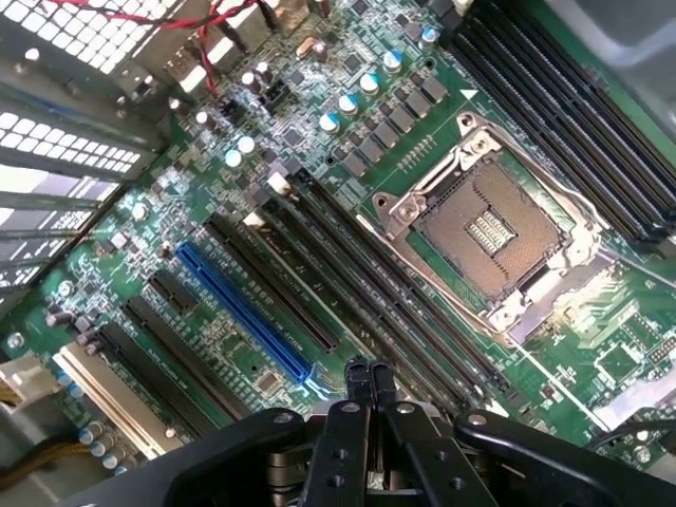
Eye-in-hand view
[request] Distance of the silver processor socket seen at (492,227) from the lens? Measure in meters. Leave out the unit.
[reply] 0.203
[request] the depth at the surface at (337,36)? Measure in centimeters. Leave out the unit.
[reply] 20.1
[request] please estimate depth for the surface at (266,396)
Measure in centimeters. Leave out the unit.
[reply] 21.7
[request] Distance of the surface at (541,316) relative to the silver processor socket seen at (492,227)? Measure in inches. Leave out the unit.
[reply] 1.9
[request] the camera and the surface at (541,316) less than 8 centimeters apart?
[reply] No
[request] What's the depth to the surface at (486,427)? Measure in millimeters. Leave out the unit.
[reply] 101
